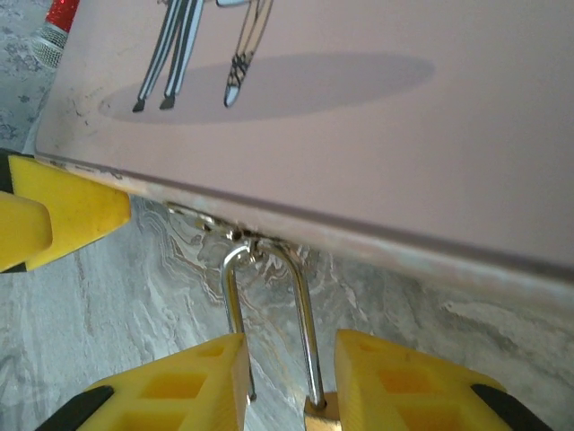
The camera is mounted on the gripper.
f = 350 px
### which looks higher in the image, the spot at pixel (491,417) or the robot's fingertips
the robot's fingertips

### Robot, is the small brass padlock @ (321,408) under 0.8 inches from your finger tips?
no

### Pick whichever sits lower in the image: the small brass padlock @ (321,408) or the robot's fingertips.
the small brass padlock @ (321,408)

